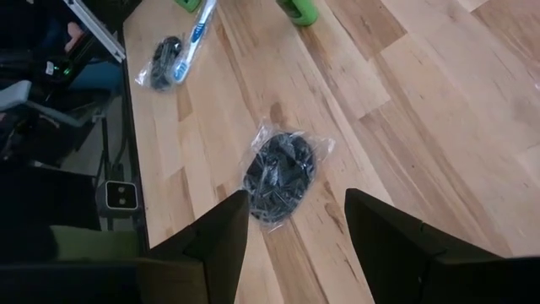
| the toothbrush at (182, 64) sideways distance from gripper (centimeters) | left: 15.3 |
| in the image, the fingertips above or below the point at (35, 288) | above |
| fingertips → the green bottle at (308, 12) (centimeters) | 26.1 |
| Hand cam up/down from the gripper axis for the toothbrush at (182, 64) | up |
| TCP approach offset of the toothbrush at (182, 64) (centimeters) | 34.0 |
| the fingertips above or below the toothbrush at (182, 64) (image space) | below |
